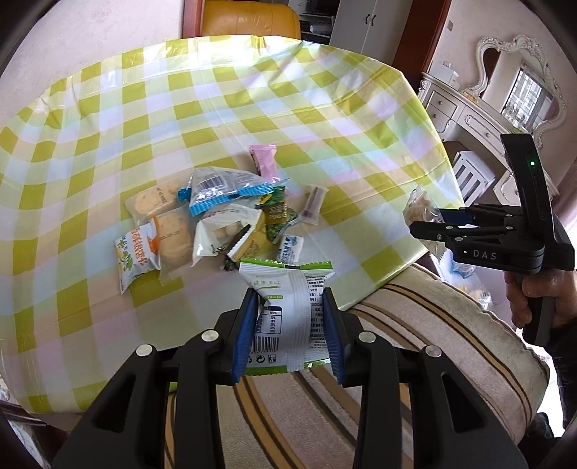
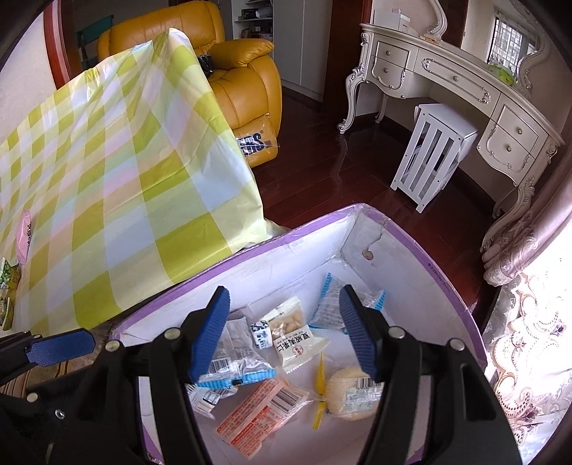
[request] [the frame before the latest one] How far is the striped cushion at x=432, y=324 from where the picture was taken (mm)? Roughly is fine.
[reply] From where the picture was taken, the striped cushion at x=432, y=324 is about 156 millimeters away.
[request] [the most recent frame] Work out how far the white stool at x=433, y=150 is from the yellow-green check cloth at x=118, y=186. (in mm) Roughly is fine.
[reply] A straight line from the white stool at x=433, y=150 to the yellow-green check cloth at x=118, y=186 would be 1061 millimeters long.
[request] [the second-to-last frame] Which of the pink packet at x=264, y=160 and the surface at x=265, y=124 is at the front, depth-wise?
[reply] Comparing the pink packet at x=264, y=160 and the surface at x=265, y=124, the smaller distance from the camera belongs to the pink packet at x=264, y=160.
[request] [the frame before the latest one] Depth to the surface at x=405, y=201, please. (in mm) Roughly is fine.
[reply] The estimated depth of the surface at x=405, y=201 from the camera is 314 millimeters.
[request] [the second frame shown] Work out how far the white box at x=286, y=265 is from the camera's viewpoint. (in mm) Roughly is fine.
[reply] The photo places the white box at x=286, y=265 at a depth of 250 millimeters.
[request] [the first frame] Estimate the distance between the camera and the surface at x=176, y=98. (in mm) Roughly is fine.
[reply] The depth of the surface at x=176, y=98 is 363 millimeters.
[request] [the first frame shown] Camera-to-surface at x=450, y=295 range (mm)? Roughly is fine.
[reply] From the lens, the surface at x=450, y=295 is about 188 millimeters away.
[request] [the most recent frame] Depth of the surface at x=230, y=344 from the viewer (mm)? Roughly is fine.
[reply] Measured from the camera, the surface at x=230, y=344 is 203 millimeters away.
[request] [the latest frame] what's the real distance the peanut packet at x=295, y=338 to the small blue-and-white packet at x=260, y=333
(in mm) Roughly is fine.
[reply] The straight-line distance between the peanut packet at x=295, y=338 and the small blue-and-white packet at x=260, y=333 is 41 millimeters.
